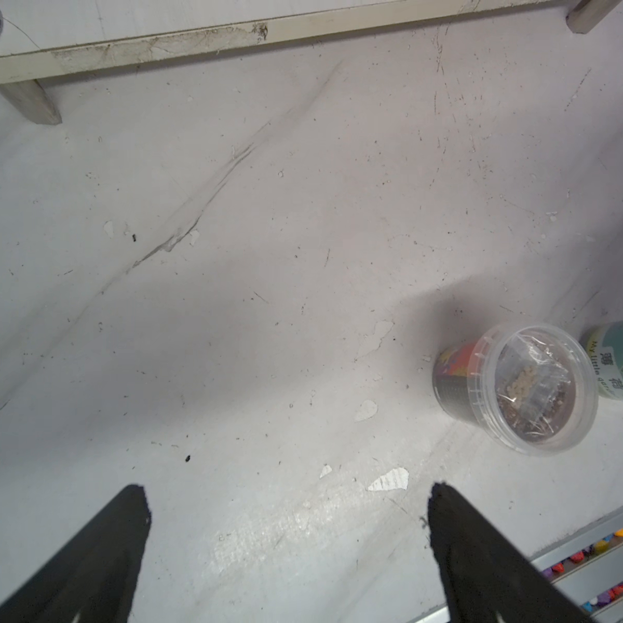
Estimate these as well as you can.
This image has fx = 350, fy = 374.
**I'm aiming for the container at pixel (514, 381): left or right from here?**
Right, that's it.

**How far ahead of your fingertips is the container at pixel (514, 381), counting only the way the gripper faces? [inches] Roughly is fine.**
Approximately 4 inches.

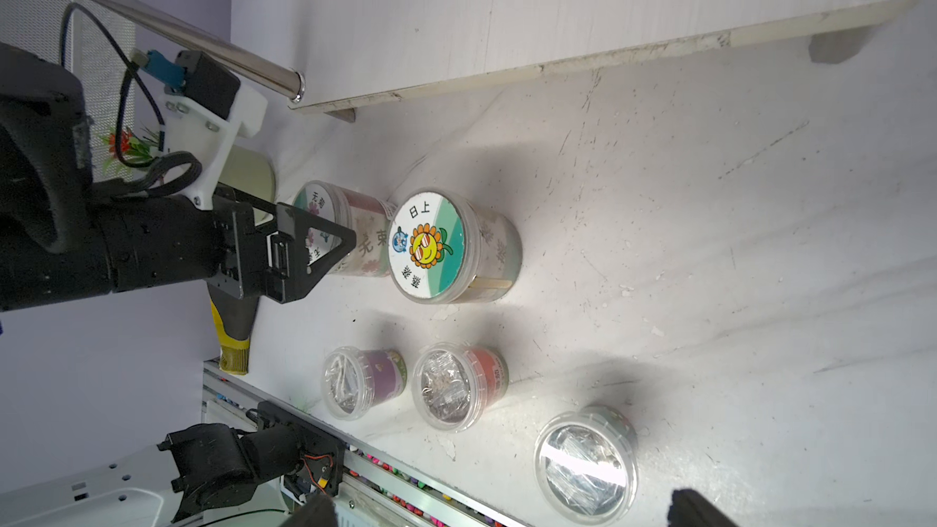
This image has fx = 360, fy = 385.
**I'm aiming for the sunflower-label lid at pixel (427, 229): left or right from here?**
Left, that's it.

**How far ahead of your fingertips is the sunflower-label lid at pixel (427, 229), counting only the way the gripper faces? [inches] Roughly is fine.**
Approximately 8 inches.

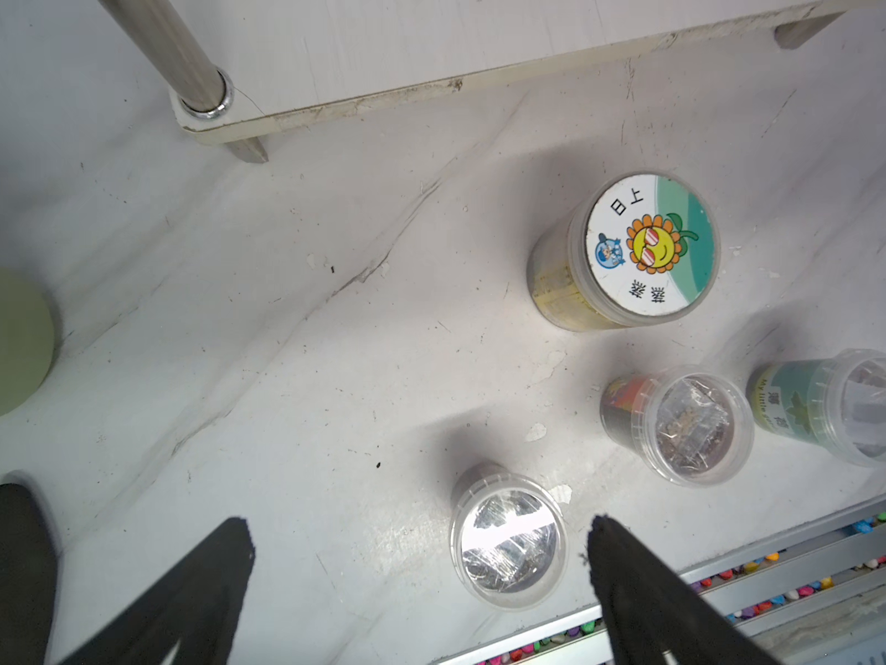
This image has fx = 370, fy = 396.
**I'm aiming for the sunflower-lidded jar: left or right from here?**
Right, that's it.

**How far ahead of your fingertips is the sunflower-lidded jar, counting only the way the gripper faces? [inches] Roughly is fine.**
Approximately 5 inches.

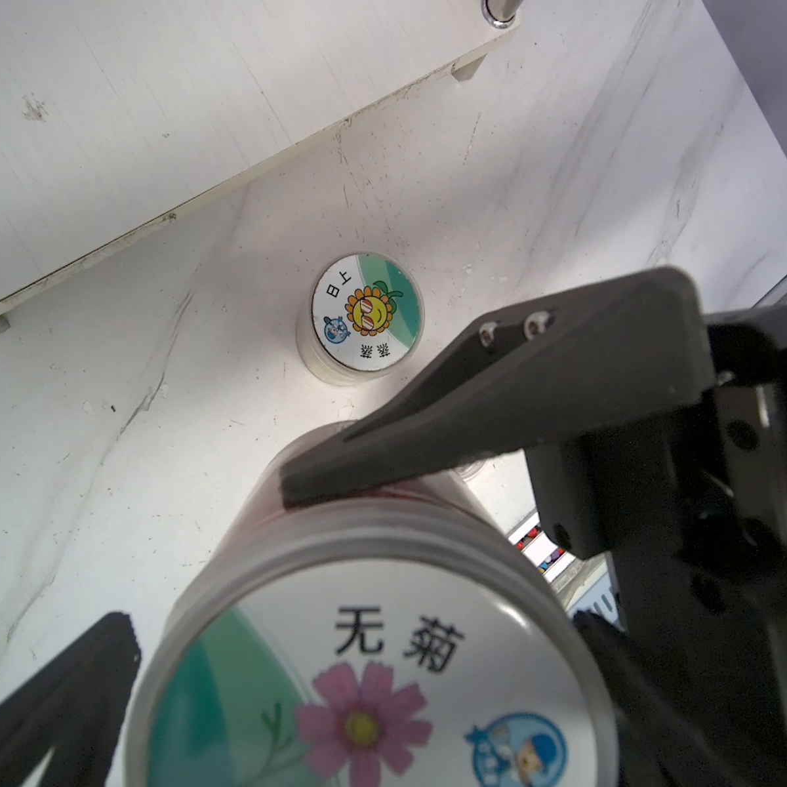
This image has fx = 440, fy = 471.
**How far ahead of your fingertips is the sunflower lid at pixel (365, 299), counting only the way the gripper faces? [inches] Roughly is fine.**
Approximately 9 inches.

